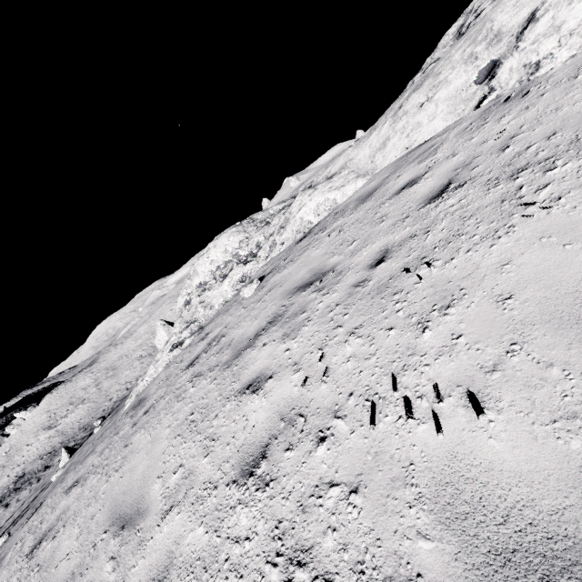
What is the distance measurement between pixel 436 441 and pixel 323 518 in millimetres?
992

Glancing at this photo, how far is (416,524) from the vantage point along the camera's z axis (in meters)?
1.71

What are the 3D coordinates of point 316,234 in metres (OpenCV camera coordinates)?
(0.60, -1.36, 6.96)

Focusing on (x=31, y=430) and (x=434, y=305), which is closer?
(x=434, y=305)

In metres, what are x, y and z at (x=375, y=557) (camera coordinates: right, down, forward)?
(0.50, 1.60, 1.74)

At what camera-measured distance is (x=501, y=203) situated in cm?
303

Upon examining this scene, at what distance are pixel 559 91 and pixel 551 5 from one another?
2.29m

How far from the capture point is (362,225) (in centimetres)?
519

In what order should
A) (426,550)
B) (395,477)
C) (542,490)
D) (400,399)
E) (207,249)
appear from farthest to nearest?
(207,249) → (400,399) → (395,477) → (426,550) → (542,490)

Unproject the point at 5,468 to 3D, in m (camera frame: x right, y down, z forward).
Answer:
(-49.26, 30.72, 50.28)

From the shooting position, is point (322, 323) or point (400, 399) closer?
point (400, 399)

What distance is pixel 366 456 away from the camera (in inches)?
85.4

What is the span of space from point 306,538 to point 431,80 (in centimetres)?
929

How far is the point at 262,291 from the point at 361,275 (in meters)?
3.17

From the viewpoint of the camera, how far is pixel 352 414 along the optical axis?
8.20 ft

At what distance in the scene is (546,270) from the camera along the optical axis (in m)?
2.16

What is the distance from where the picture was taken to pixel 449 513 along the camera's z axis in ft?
5.38

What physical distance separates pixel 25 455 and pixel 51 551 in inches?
2590

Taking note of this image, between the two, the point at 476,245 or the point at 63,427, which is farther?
the point at 63,427

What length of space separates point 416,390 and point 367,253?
245 centimetres

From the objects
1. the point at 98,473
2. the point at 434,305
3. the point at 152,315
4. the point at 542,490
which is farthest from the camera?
the point at 152,315

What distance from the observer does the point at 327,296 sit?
419 centimetres

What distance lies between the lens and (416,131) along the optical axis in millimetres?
6621
